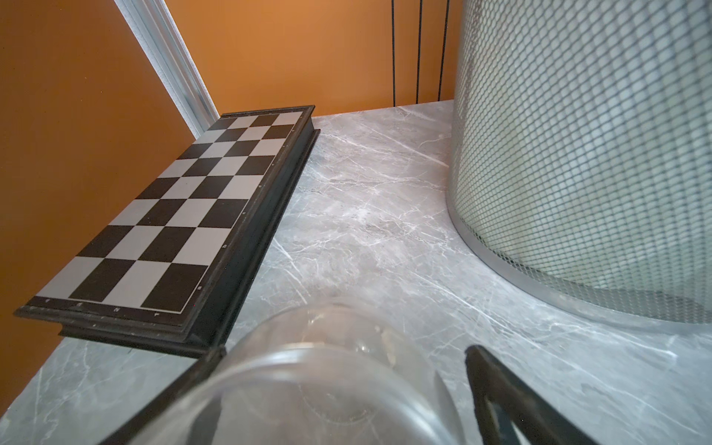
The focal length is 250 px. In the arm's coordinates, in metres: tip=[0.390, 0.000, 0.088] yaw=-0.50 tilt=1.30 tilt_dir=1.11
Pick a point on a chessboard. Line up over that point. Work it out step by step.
Chessboard: pixel (154, 286)
Spot straight below the gripper: (365, 410)
Gap right in the image ≈ -0.151 m
Gap up in the image ≈ 0.068 m
Image right, in the arm's axes = (cos(yaw), sin(yaw)) = (cos(-0.50), sin(-0.50)) = (0.878, -0.479)
Image up, in the arm's axes = (-sin(yaw), cos(yaw)) = (0.479, 0.878)
Move = gap right · image right + gap up · image up = -0.151 · (0.878, -0.479) + 0.068 · (0.479, 0.878) = (-0.100, 0.132) m
Goal = tip + move = (0.390, 0.000) + (-0.100, 0.132) = (0.290, 0.132) m
Distance to move = √((-0.100)² + 0.132²) = 0.166 m
Already lined up (within 0.02 m)? 0.166 ≥ 0.02, so no
